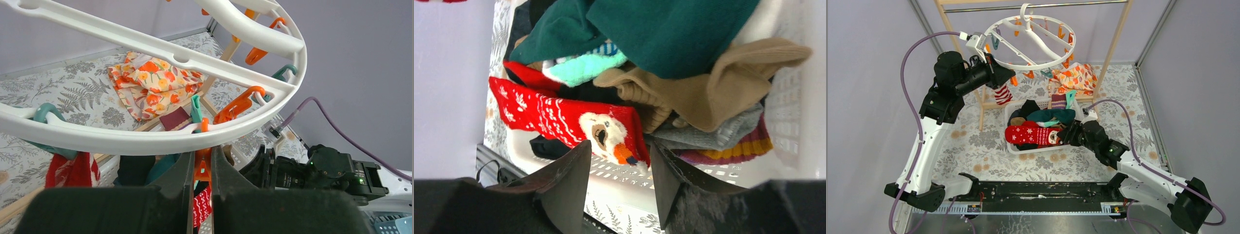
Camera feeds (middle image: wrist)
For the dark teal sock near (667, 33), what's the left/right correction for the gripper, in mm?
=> From here, 27mm to the right.
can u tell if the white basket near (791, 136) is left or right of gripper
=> Right, that's it.
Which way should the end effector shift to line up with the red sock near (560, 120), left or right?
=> I'm going with left.
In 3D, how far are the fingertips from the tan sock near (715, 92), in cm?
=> Something like 7.0cm.
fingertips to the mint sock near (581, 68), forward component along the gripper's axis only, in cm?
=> 6.4cm along the approach axis.
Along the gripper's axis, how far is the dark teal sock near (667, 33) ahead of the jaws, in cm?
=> 3.5cm.
